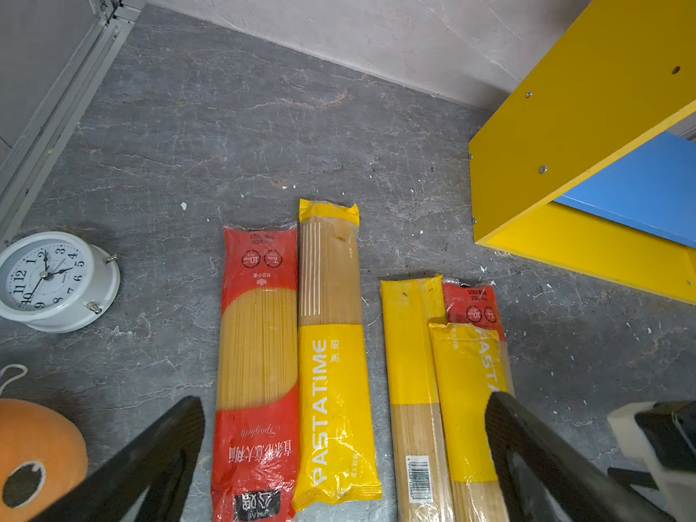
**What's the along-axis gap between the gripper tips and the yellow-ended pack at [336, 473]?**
10.5 cm

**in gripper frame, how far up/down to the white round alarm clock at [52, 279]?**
6.1 cm down

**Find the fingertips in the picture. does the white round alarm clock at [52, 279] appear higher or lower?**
higher

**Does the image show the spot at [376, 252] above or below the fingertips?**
above

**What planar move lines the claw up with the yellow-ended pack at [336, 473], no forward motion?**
0.8 cm to the left, then 23.2 cm down

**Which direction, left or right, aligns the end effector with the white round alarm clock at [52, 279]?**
left

